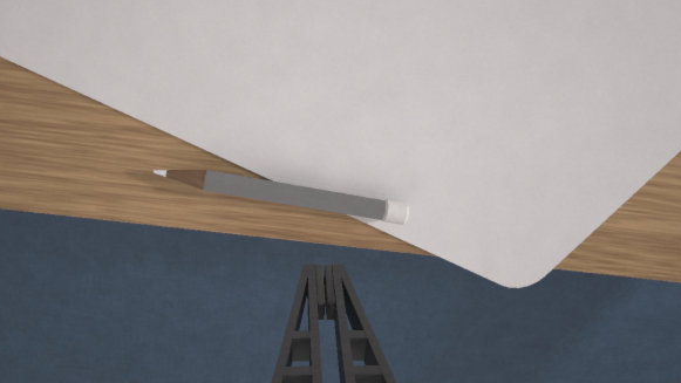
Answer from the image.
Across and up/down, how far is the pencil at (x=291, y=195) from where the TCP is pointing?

10 mm left / 7 mm up

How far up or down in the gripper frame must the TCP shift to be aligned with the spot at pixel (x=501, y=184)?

5 mm up

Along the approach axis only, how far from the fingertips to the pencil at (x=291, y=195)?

about 33 mm

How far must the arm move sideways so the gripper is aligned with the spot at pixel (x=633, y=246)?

138 mm right

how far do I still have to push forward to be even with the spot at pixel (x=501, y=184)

about 41 mm

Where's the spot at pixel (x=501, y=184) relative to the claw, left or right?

right

